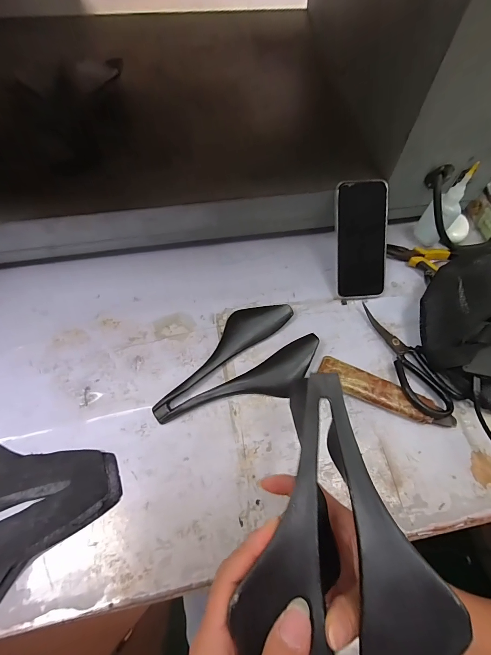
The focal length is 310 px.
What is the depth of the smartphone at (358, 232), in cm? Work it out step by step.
Opposite edges: (361, 181), (361, 299)
Real size across the line of sight ≈ 17.6 cm
Apparent size = 299 − 181 = 118 px
Depth = focal length × real size / apparent size = 310 × 17.6 / 118 = 46.2 cm
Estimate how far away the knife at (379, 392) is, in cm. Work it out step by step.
Opposite edges: (319, 367), (455, 425)
Real size across the line of sight ≈ 20.0 cm
Apparent size = √((455 − 319)² + (425 − 367)²) = 148 px
Depth = focal length × real size / apparent size = 310 × 20.0 / 148 = 41.9 cm
